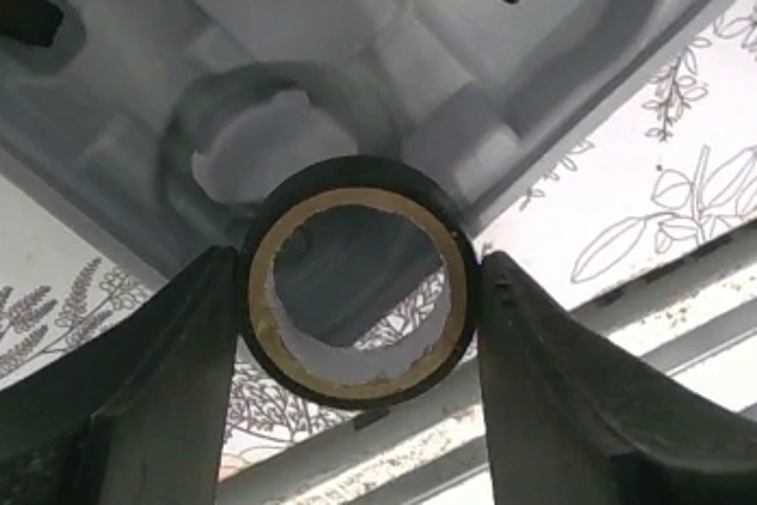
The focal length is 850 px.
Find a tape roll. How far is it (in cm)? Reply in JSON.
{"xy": [354, 380], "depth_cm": 14.6}
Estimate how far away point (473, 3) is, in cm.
15.6
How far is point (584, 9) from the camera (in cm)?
16.0
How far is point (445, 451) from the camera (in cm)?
20.1
